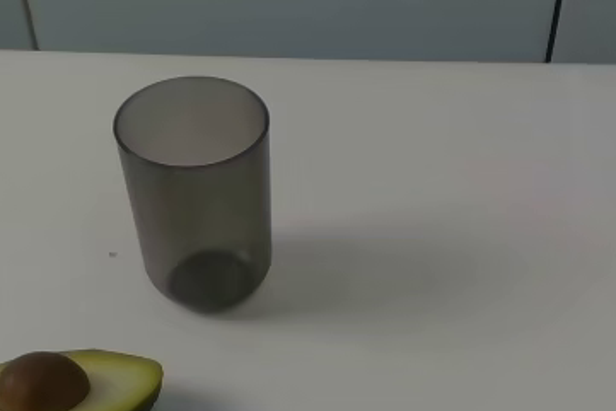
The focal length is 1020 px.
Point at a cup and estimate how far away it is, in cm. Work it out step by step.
Position in the image: (193, 190)
Edge pixels: (189, 77), (196, 310)
Apparent span = √((196 − 189)² + (310 − 77)²) = 233 px
Physical span ≈ 11.0 cm
Depth = focal length × physical span ÷ apparent span = 1020 × 11.0 ÷ 233 = 48.2 cm
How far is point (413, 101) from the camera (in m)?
0.626
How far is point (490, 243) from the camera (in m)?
0.542
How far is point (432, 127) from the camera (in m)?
0.610
